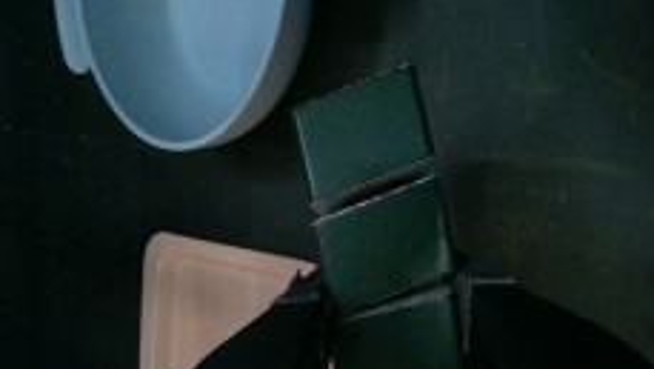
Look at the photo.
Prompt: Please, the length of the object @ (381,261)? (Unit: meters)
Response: 0.03 m

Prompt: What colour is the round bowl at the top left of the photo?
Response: The bowl is light blue.

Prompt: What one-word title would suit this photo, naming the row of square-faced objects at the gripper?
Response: Blocks

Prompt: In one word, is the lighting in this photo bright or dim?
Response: Dim

